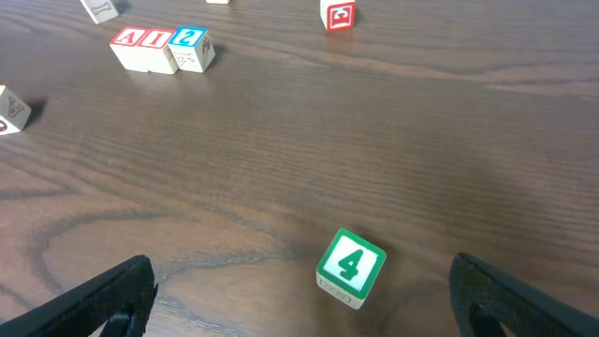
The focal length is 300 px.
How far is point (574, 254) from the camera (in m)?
0.187
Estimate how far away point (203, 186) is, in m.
0.233
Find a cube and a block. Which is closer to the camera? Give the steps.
Cube: pixel (335, 18), depth ≈ 31.9 cm
Block: pixel (350, 265), depth ≈ 16.3 cm
Compare the depths: 16.3 < 31.9
Closer to the camera: block
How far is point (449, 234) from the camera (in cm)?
19.9
